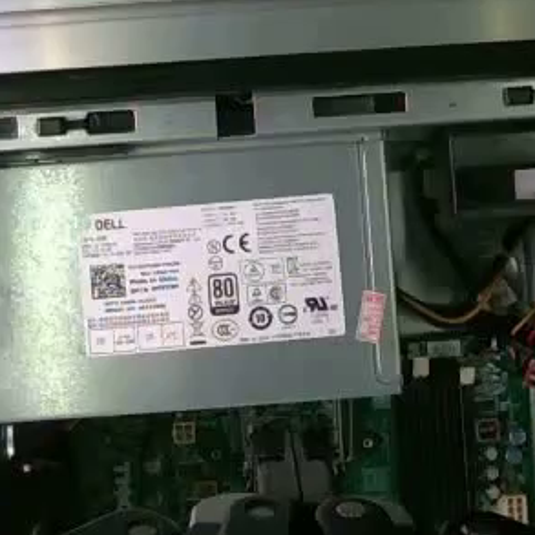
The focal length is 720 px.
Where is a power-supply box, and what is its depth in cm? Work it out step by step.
Pixel: (192, 285)
Opposite edges: (161, 150), (180, 409)
Apparent size = sqrt((180 - 161)^2 + (409 - 150)^2) = 260 px
True size: about 7.7 cm
Depth = focal length * true size / apparent size = 720 * 7.7 / 260 = 21.3 cm
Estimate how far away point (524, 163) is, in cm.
22.1
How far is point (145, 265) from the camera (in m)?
0.215
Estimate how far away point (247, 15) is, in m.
0.378
